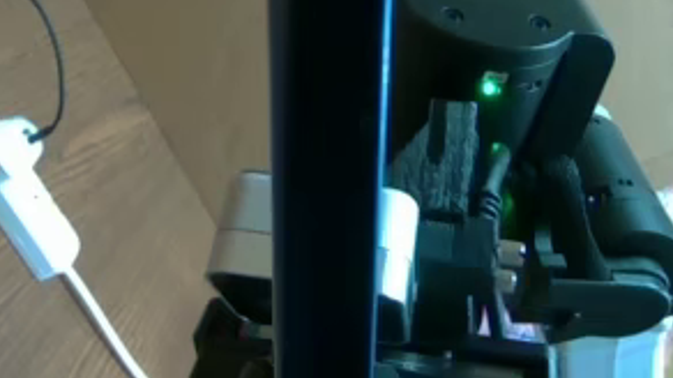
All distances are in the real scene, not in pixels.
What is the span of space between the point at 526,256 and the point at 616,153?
0.06 m

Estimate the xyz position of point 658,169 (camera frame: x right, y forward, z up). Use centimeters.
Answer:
(45.4, 106.0, 2.8)

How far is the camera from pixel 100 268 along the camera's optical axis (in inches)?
32.06

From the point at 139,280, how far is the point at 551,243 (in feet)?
2.24

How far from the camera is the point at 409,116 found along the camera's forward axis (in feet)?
0.76

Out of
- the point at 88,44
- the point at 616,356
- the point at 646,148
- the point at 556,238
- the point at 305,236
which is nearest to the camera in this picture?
the point at 305,236

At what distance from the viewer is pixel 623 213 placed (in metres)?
0.27

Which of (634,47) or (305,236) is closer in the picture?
(305,236)

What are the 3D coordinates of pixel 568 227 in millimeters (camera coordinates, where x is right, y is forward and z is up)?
(82, 268, -13)

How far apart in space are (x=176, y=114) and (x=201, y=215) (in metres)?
0.15

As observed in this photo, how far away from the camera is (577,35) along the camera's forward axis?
0.22 meters

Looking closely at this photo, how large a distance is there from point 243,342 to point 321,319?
0.15 metres

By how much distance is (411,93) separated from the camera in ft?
0.74

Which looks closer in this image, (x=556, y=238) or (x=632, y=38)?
(x=556, y=238)

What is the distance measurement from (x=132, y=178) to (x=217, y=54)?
214mm

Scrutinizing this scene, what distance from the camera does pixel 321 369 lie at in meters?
0.07

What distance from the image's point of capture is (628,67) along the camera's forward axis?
100.6 cm

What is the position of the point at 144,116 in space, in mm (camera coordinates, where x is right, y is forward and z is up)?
(-270, 1044, 102)

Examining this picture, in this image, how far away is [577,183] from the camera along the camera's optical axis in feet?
0.88

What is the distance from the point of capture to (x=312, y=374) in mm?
70

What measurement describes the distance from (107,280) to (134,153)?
0.22m

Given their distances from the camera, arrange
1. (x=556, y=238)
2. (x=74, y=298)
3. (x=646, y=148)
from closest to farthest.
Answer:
(x=556, y=238) < (x=74, y=298) < (x=646, y=148)
